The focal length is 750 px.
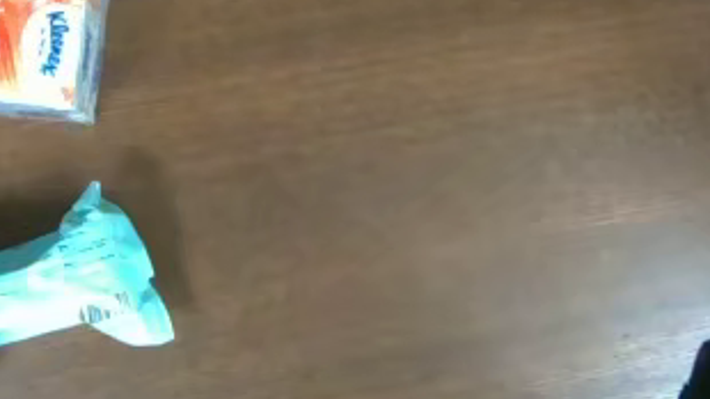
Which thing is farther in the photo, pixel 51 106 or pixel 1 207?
pixel 1 207

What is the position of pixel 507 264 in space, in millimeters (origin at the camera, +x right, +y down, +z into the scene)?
(78, 33, 395)

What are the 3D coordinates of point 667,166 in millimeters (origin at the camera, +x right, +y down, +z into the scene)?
(168, -19, 407)

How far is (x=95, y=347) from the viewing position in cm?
37.0

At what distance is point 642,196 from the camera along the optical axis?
15.95 inches

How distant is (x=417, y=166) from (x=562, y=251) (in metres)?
0.088

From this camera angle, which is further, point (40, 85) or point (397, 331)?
point (397, 331)

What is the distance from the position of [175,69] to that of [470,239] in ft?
0.579

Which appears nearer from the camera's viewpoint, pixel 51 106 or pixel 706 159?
pixel 51 106

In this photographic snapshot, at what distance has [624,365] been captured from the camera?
0.402 metres

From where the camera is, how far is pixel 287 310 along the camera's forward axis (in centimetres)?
38.1

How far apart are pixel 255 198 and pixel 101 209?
0.076 meters

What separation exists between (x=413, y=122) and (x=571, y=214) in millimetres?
96

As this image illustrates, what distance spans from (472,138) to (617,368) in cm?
14.0

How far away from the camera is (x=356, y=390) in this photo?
0.385 meters

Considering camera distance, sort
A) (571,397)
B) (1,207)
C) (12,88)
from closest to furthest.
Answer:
(12,88) < (1,207) < (571,397)

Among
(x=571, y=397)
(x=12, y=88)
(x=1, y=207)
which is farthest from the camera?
(x=571, y=397)

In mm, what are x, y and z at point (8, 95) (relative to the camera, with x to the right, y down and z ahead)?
(-153, -46, 317)

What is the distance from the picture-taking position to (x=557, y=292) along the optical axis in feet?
1.307

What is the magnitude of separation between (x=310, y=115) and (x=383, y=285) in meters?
0.095

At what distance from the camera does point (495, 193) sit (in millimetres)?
396

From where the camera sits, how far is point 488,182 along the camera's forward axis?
0.395m

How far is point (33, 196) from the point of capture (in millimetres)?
367
